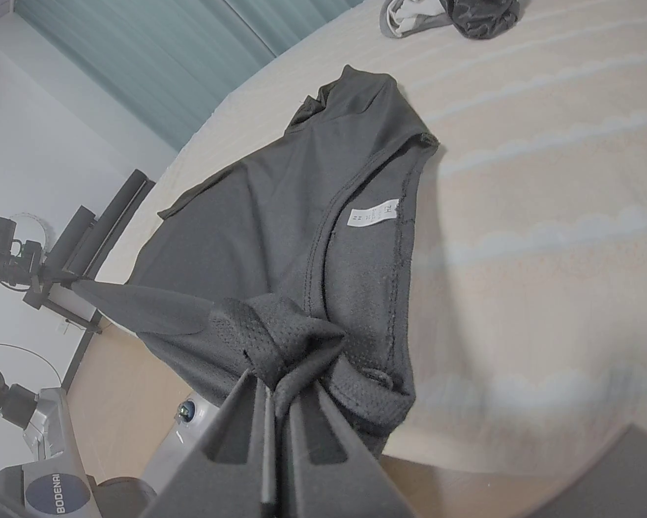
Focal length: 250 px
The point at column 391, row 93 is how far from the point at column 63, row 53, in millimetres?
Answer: 3065 millimetres
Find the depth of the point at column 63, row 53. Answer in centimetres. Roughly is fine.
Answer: 109 centimetres
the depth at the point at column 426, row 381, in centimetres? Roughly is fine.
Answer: 12 centimetres
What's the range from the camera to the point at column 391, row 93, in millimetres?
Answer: 244 millimetres
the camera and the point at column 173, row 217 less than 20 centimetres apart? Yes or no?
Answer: No
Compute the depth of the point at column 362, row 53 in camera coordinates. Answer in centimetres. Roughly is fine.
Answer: 42 centimetres
